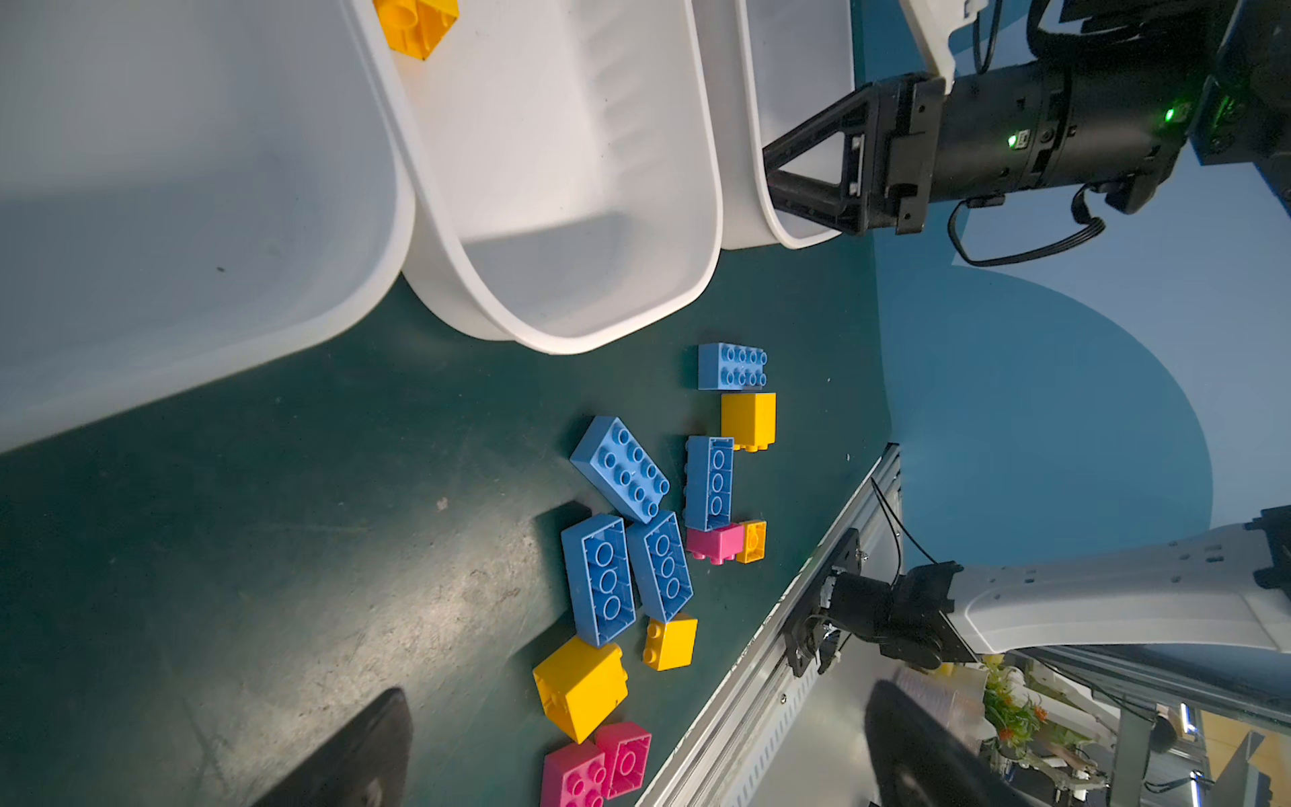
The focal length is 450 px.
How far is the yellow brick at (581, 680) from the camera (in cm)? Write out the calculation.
True span ~ 4.4 cm
Edge pixels: (553, 654), (612, 709)
Apparent span = sqrt((612 - 553)**2 + (709 - 654)**2) = 81 px
Depth = focal length * true span / apparent span = 450 * 4.4 / 81 = 24.4 cm
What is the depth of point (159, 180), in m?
0.138
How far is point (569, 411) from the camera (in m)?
0.258
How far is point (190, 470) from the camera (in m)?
0.149
